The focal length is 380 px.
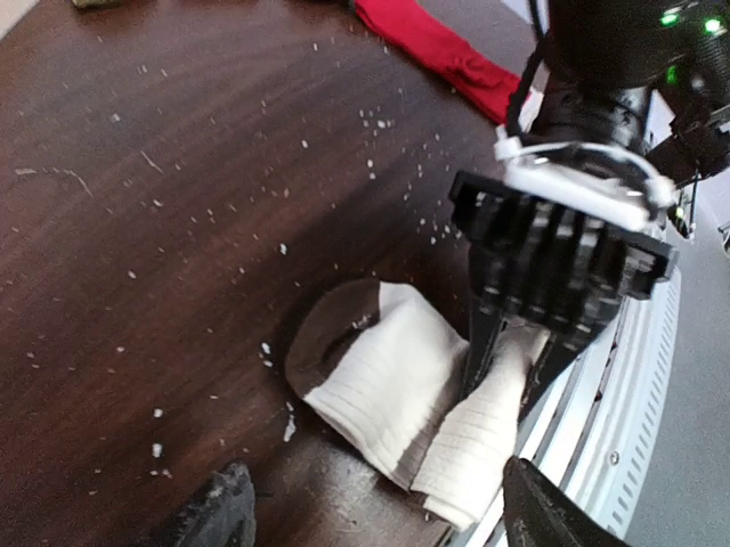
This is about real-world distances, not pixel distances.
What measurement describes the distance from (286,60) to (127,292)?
193 millimetres

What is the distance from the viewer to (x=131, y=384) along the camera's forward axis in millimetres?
134

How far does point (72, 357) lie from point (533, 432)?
0.785ft

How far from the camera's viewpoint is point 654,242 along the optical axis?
12.1cm

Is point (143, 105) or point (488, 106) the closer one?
point (143, 105)

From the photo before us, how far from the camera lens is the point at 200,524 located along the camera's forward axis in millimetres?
60

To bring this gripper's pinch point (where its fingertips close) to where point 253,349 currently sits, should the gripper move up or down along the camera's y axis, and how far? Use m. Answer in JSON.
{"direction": "up", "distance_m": 0.024}

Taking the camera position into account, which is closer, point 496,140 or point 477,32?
point 496,140

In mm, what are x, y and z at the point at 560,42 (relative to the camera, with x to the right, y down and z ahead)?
(72, -94, 117)

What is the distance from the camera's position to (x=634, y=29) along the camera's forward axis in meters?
0.084

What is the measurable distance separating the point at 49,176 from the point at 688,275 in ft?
1.985

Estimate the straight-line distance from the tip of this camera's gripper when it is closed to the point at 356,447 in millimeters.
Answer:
60

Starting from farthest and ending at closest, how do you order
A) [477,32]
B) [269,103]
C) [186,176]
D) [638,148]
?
1. [477,32]
2. [269,103]
3. [186,176]
4. [638,148]

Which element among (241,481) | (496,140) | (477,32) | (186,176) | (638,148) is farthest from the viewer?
(477,32)

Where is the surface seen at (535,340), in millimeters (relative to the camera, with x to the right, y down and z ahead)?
(75, 26, 169)

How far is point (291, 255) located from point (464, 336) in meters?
0.102

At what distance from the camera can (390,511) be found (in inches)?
6.10

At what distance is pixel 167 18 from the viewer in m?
0.214

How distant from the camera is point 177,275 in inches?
6.24

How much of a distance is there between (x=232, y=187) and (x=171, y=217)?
0.036 meters

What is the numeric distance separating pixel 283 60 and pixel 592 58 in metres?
0.208

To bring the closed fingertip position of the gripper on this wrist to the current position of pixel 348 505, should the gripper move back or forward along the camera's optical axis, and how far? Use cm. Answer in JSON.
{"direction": "forward", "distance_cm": 5.6}

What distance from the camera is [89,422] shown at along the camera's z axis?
120 mm

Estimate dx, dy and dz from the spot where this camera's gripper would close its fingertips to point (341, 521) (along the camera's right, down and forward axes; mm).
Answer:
(-16, 51, 52)

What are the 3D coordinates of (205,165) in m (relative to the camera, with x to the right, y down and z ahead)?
(-0.090, -0.063, 0.184)

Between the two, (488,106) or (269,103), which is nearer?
(269,103)

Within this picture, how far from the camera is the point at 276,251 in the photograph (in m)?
0.182
